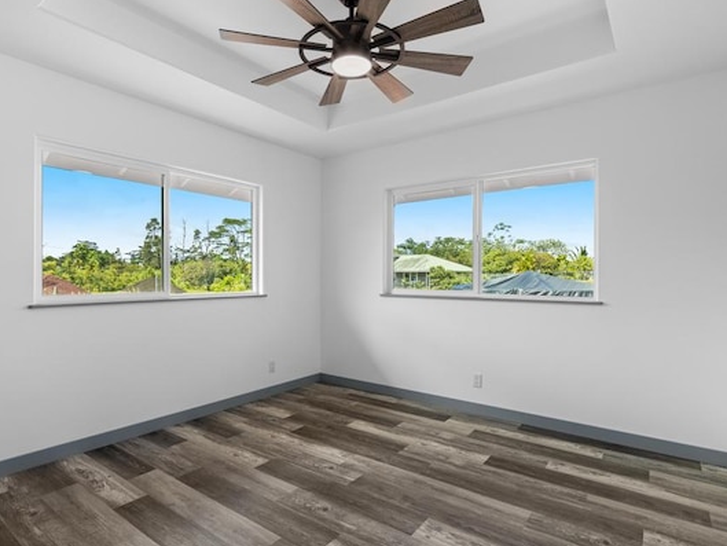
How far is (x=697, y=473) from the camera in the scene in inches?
111

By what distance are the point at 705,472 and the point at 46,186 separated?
15.3 ft

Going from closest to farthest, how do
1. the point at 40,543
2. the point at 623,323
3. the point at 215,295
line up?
the point at 40,543
the point at 623,323
the point at 215,295

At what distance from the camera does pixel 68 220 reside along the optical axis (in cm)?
305

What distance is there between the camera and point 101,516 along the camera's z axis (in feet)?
7.27

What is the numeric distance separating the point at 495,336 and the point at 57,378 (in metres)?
3.33

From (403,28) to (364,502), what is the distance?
2.44m

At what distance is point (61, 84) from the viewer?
2873 millimetres

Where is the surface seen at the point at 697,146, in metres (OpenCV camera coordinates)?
(2.20, -0.83, 3.00)

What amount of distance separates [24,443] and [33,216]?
4.71 feet

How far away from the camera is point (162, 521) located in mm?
2183

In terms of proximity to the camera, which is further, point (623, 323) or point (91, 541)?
point (623, 323)

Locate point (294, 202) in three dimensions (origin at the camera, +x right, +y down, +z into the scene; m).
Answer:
(-0.74, -0.75, 4.73)

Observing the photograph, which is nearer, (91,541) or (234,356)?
(91,541)

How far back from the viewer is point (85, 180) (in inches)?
123

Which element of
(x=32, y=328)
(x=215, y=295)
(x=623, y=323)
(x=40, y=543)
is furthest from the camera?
(x=215, y=295)

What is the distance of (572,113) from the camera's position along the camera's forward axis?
348 cm

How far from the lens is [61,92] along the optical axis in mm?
2875

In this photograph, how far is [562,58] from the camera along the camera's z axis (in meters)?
2.86

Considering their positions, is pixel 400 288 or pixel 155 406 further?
pixel 400 288

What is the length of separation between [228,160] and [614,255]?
3.29 metres

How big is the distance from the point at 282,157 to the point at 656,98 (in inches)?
126

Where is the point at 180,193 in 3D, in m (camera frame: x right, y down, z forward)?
(-1.59, -0.69, 3.77)
